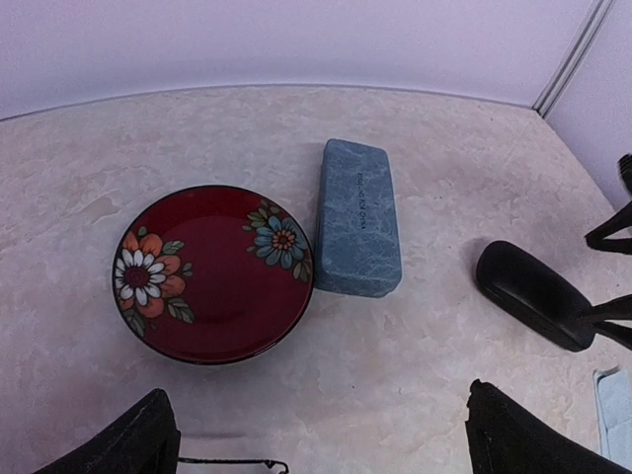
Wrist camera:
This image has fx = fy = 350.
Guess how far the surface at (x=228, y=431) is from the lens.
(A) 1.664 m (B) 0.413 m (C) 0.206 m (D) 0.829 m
C
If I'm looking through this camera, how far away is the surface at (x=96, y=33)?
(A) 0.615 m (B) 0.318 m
B
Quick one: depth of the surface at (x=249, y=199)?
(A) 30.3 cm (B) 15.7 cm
A
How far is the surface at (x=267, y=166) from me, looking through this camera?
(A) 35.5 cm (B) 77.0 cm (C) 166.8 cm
A
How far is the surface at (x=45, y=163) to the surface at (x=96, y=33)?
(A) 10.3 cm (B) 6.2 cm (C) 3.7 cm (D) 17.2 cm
D
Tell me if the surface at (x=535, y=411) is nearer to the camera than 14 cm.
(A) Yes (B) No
B
